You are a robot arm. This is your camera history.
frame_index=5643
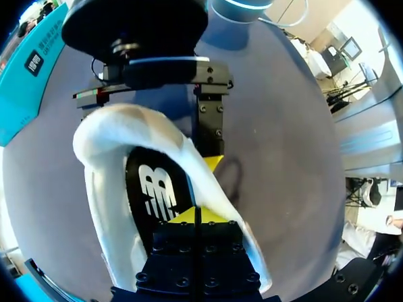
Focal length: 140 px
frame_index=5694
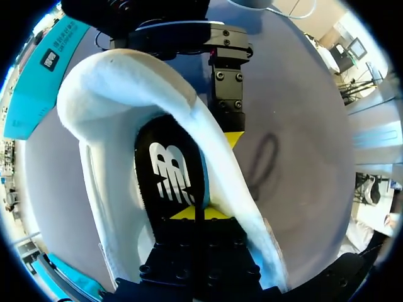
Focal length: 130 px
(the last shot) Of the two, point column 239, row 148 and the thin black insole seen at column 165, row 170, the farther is point column 239, row 148.
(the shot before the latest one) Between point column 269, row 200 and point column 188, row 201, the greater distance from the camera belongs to point column 269, row 200.
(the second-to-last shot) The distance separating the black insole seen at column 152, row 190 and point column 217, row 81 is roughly 0.099 m.
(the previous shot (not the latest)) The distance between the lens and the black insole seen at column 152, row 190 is 0.111 m.
